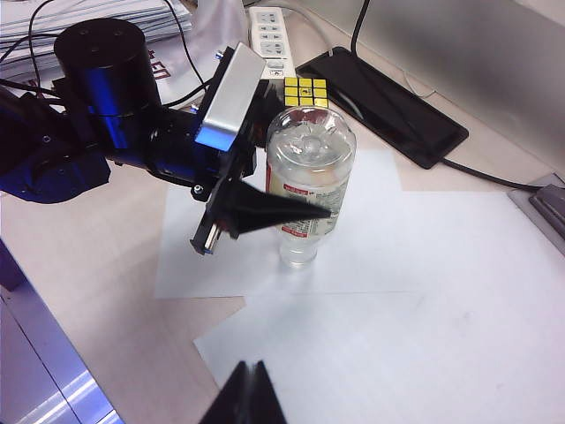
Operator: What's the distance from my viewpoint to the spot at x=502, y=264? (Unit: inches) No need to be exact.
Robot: roughly 19 inches
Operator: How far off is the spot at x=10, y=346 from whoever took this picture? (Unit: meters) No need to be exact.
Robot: roughly 1.15 meters
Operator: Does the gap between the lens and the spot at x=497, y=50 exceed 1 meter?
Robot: no
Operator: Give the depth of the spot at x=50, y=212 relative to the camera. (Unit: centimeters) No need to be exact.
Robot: roughly 46 centimeters
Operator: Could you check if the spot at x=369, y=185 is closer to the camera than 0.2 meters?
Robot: no
